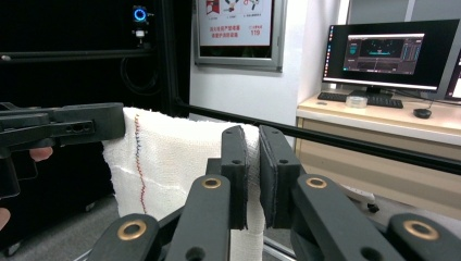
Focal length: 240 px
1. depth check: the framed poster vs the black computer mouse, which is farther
framed poster
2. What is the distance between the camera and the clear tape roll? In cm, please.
122.3
